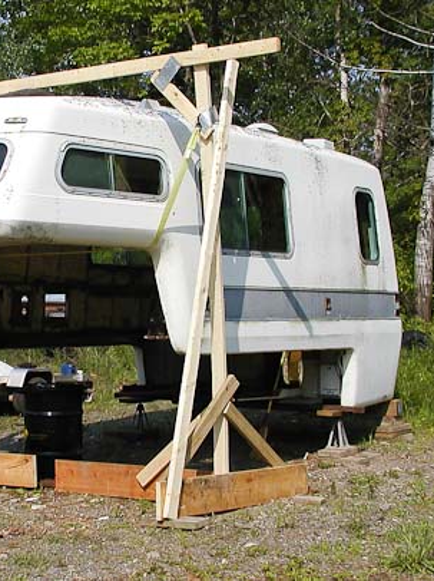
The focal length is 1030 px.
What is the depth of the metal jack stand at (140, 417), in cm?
1228.9
